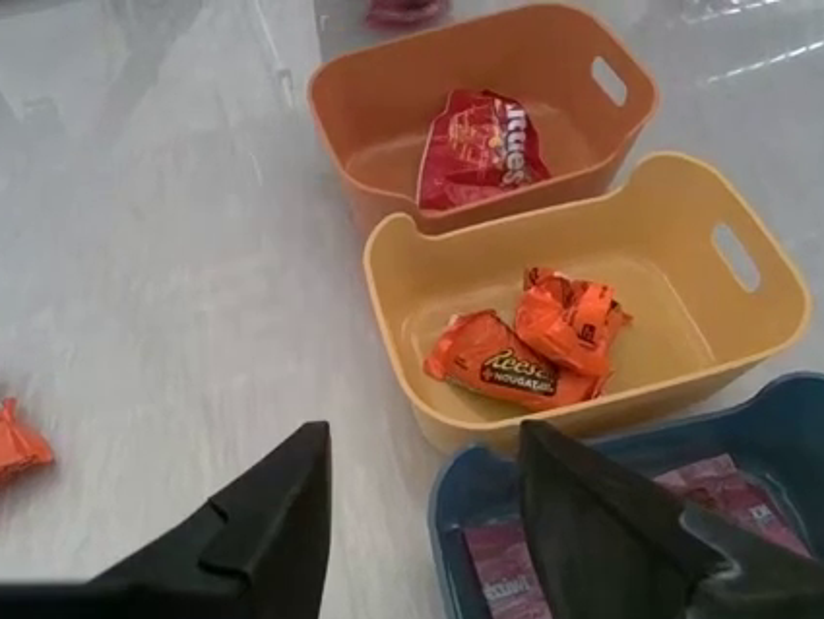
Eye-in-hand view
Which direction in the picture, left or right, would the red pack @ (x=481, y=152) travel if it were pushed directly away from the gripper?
right
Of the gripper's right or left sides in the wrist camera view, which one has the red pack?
right
